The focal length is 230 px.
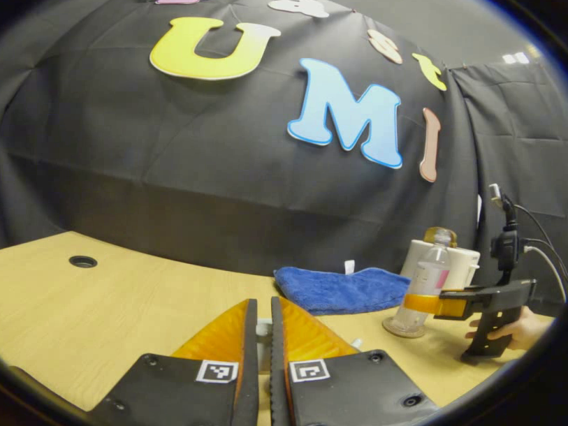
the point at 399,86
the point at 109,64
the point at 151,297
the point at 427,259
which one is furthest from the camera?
the point at 399,86

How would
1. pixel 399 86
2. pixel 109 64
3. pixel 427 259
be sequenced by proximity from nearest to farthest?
pixel 427 259 < pixel 109 64 < pixel 399 86

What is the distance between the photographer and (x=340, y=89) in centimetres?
54.8

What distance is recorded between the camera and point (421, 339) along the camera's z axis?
10.62 inches

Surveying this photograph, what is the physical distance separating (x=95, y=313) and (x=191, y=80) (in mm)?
583

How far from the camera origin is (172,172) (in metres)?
0.440

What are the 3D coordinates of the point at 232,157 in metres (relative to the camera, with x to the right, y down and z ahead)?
(-0.115, -0.142, 0.478)

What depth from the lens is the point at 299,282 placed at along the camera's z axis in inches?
16.64

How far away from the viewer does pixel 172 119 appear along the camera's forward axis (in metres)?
0.429

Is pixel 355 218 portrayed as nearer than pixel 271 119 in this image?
No

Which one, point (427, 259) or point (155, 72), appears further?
point (155, 72)

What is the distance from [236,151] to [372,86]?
1.684 ft

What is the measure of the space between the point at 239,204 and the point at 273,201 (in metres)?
0.079

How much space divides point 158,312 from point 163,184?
0.314m

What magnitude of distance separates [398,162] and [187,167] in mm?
592

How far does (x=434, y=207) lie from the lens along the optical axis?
678mm

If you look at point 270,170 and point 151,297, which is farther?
point 270,170

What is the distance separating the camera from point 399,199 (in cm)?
62.0

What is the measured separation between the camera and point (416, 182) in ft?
2.099

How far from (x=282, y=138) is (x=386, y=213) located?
37.7cm

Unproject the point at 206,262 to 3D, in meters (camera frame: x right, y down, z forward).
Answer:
(-0.179, 0.133, 0.488)

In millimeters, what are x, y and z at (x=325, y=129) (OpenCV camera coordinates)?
(114, -245, 539)

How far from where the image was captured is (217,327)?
9.5 centimetres
